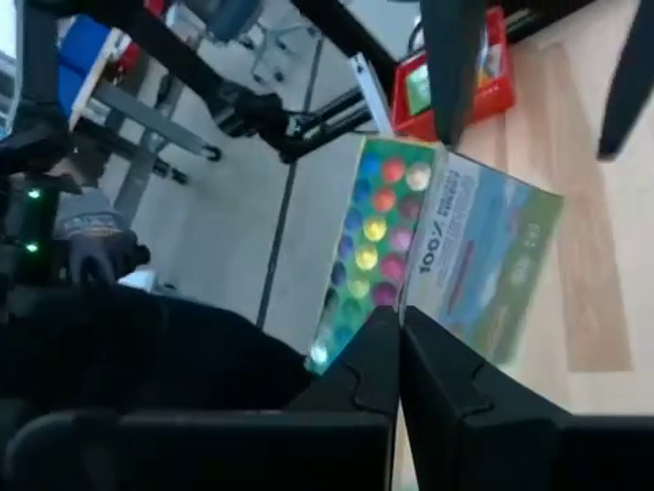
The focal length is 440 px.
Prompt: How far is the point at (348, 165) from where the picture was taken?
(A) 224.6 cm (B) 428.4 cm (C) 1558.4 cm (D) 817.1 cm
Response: A

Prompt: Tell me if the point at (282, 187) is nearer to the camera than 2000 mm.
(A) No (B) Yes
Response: A

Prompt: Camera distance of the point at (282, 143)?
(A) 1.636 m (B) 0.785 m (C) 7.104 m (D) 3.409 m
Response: B

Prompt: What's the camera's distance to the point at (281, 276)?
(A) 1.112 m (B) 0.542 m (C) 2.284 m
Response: C

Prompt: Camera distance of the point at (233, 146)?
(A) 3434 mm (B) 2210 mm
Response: A

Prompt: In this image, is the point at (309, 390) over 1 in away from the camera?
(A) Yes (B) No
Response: A

